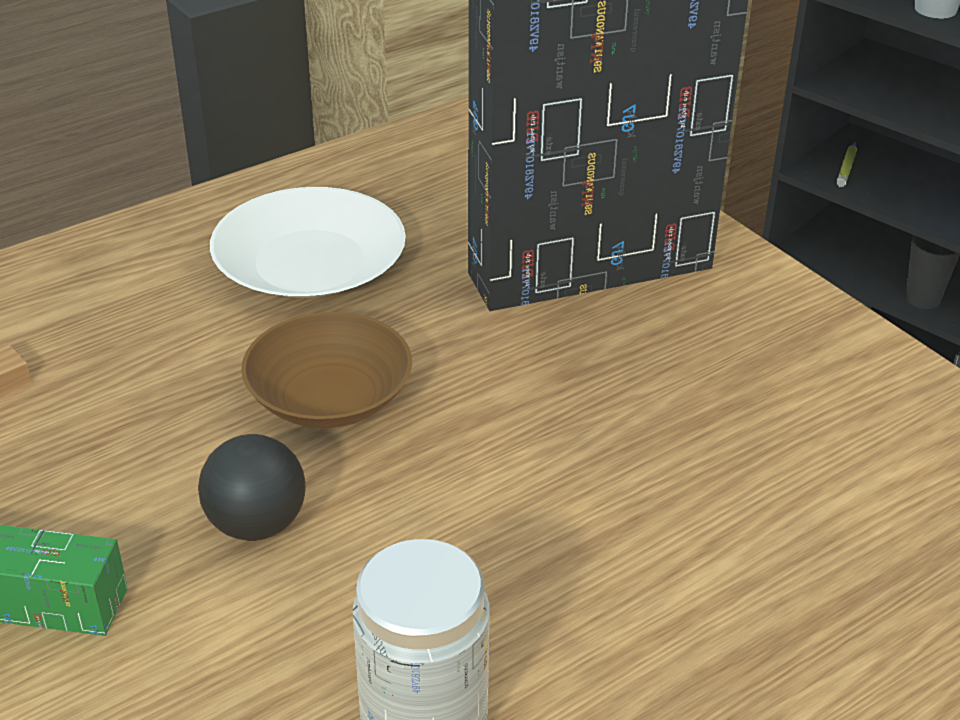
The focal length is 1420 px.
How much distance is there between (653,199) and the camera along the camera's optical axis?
107.5 centimetres

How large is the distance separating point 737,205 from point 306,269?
1866 millimetres

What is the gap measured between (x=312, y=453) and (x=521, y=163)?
0.255m

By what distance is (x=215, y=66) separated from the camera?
2252 millimetres

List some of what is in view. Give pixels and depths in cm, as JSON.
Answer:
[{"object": "ball", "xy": [251, 487], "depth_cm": 85.8}, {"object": "plate", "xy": [307, 241], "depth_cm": 115.7}]

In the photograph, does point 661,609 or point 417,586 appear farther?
point 661,609

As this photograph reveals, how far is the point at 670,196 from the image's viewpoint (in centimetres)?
107.9

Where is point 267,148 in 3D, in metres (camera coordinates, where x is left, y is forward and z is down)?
(0.359, 2.396, -0.357)

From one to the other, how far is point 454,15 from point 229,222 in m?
1.106

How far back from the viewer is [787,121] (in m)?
2.263

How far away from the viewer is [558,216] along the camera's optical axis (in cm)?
105.6

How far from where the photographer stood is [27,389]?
3.332 feet

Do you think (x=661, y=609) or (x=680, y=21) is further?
(x=680, y=21)

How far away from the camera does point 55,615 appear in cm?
83.4

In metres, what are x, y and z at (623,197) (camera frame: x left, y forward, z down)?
(-0.108, 1.065, -0.122)

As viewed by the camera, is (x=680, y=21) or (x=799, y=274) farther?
(x=799, y=274)

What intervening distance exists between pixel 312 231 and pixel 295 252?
0.032 meters

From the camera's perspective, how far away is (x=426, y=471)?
0.952 metres
